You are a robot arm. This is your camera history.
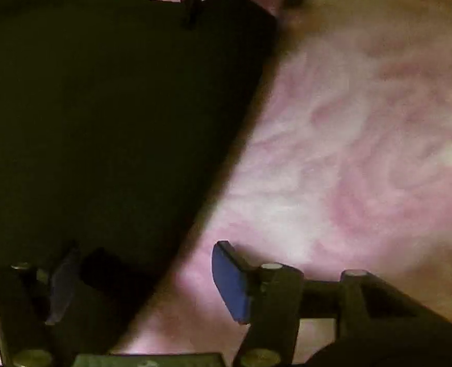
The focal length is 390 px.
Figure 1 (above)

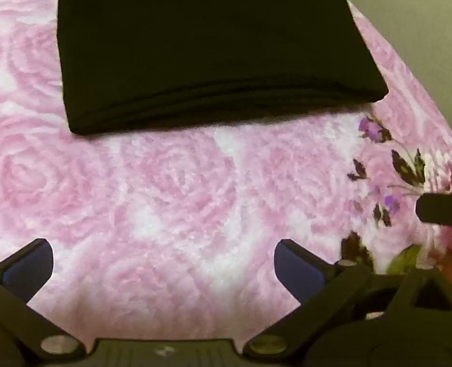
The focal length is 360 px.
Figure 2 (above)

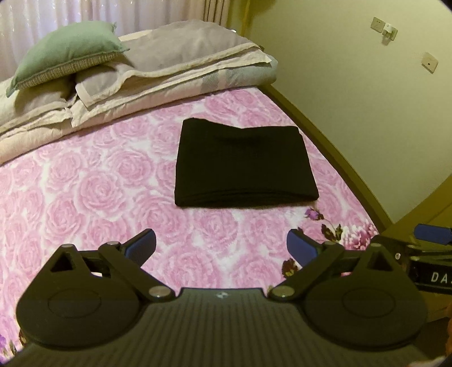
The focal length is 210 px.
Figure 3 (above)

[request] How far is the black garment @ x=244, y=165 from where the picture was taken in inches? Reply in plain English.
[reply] It's roughly 20.2 inches from the lens.
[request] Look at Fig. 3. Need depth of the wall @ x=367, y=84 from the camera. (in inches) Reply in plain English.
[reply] It's roughly 36.3 inches from the lens.
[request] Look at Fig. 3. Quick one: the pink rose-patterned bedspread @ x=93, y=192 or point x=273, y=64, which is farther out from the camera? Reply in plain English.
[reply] Point x=273, y=64 sits farther back.
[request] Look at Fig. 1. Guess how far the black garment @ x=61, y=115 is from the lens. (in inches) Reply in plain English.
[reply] It's about 9.7 inches away.
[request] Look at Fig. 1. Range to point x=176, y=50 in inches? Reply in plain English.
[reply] Roughly 9.2 inches.
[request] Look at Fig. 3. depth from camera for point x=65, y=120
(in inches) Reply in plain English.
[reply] I'd say 18.4 inches.
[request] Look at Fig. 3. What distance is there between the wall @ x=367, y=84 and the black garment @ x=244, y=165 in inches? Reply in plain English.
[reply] I get 40.8 inches.
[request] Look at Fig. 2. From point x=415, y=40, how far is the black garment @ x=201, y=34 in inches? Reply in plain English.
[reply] Somewhere around 45.1 inches.
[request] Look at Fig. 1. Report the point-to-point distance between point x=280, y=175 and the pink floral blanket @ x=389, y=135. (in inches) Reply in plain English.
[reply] 2.3 inches
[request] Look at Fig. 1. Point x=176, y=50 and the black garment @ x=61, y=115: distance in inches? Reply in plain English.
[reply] I get 3.6 inches.
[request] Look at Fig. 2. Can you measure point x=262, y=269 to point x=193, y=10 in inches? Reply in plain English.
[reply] Around 10.1 inches, point to point.
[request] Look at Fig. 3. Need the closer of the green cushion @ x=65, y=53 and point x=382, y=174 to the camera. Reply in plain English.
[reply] The green cushion @ x=65, y=53 is closest.
